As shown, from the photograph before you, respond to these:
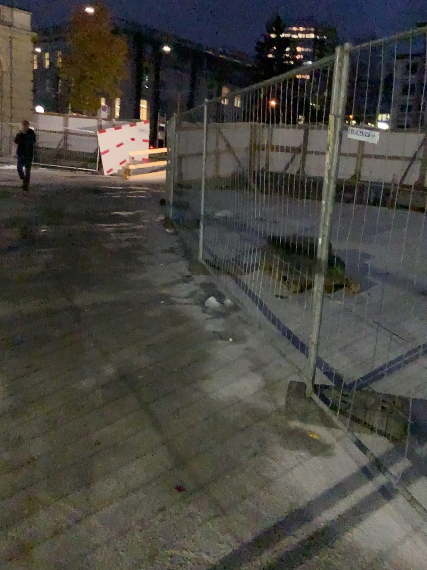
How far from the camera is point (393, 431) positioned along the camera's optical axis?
2809mm

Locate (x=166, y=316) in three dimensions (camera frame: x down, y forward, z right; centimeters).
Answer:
(27, 455, -40)

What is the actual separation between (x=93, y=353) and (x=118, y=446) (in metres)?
1.18

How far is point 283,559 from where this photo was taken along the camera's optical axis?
79.2 inches

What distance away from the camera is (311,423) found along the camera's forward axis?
294 centimetres

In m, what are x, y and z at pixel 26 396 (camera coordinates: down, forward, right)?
(0.64, 3.12, -1.08)

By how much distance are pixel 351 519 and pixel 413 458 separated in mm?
567

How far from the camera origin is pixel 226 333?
4.24 metres

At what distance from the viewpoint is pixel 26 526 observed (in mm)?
2109

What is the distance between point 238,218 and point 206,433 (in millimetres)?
2430

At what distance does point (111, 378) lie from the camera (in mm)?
3376

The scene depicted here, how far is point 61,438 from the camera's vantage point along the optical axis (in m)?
2.70

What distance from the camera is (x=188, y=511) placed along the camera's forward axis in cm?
223

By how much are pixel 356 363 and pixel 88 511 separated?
221 centimetres

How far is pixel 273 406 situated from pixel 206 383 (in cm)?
48

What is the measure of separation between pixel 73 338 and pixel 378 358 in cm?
224

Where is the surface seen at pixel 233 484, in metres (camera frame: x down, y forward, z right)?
(0.89, 2.42, 0.09)

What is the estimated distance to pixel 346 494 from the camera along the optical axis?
237cm
